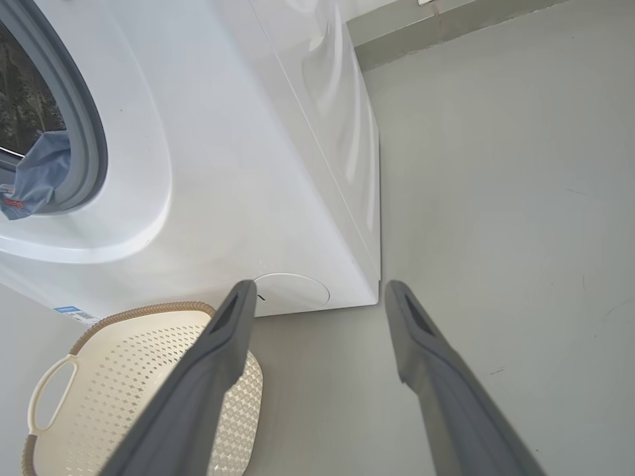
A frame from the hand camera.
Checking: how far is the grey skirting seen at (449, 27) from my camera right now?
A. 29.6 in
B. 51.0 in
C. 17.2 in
A. 29.6 in
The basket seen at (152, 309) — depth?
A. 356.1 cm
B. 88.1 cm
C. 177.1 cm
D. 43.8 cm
D. 43.8 cm
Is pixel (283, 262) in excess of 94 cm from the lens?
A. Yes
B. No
B. No
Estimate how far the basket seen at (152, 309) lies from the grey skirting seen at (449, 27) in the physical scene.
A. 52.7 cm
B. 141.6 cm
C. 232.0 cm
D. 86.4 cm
D. 86.4 cm
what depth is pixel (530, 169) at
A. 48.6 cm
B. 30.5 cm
A. 48.6 cm
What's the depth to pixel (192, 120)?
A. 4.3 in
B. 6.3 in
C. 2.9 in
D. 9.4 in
D. 9.4 in
